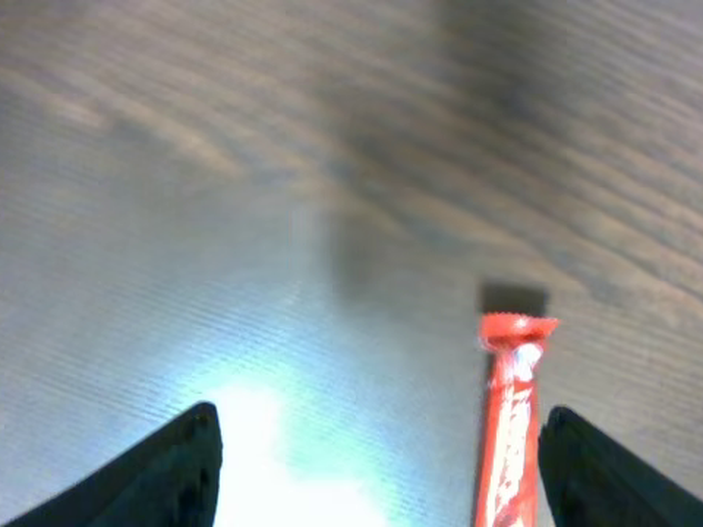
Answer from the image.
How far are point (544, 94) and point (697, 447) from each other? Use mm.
176 mm.
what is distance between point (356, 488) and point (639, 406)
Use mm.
133 mm.
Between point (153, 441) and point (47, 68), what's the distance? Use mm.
200 mm.
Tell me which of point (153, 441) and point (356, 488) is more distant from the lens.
Point (356, 488).
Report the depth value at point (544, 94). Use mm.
208 mm.
